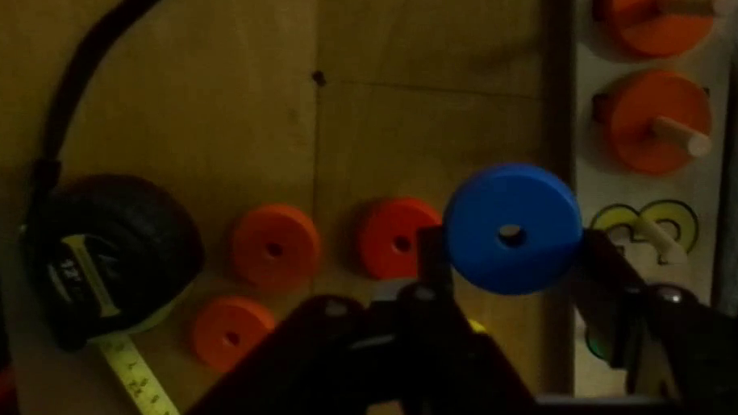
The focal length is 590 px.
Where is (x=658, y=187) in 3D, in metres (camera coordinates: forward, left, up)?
(0.217, -0.109, 0.008)

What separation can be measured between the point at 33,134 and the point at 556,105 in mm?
215

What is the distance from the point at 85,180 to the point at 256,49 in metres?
0.091

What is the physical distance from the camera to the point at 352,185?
0.246 metres

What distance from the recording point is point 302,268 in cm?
25.1

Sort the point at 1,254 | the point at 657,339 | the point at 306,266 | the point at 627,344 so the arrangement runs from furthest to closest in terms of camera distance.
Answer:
the point at 1,254
the point at 306,266
the point at 627,344
the point at 657,339

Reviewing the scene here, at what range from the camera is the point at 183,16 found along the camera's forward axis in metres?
0.231

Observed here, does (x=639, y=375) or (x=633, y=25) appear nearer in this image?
(x=639, y=375)

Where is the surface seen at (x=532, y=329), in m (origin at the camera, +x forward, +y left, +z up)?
(0.258, -0.072, -0.054)

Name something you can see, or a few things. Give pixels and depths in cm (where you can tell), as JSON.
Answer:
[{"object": "wooden peg board", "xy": [653, 188], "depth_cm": 21.8}, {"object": "wooden table", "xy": [250, 56], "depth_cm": 23.3}, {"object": "tape measure", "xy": [121, 242], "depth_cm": 22.7}, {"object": "blue ring", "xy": [512, 267]}]

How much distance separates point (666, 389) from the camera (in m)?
0.095

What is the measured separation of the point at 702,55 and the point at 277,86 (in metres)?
0.157

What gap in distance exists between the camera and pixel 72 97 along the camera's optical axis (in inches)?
9.62

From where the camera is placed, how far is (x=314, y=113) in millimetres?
237

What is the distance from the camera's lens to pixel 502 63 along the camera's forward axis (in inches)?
8.72

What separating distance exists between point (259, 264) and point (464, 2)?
0.134m

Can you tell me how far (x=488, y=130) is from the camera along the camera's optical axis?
0.757ft

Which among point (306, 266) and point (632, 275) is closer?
point (632, 275)
